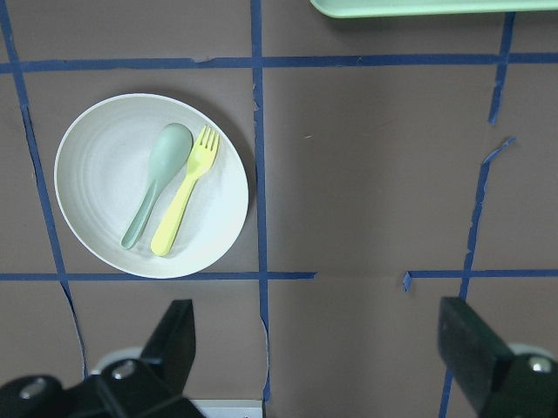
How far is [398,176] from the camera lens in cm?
43.6

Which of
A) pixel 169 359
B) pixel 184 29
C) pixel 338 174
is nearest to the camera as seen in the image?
pixel 169 359

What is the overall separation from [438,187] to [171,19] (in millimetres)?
319

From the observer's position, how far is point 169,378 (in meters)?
0.11

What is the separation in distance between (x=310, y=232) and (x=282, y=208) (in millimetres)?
42

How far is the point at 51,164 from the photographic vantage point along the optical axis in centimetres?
43.6

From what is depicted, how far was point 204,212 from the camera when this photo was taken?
45.0cm

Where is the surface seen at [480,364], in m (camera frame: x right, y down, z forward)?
(0.054, 0.043, 0.112)

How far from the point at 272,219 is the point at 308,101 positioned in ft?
0.44

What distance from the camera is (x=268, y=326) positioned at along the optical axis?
1.659 feet

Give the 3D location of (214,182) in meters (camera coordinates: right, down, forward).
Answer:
(-0.077, -0.027, 0.438)

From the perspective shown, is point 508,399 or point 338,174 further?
point 338,174

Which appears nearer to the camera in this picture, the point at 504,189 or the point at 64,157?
the point at 64,157

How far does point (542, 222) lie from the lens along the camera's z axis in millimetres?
452

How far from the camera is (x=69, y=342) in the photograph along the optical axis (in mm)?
519

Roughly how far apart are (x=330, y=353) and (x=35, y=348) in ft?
1.24

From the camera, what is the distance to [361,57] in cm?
39.4

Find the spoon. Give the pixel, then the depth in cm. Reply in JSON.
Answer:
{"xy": [156, 178], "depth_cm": 42.0}

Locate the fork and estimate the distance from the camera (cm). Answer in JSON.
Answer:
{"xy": [185, 193], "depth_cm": 43.1}

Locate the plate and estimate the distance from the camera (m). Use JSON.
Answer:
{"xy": [96, 182], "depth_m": 0.434}
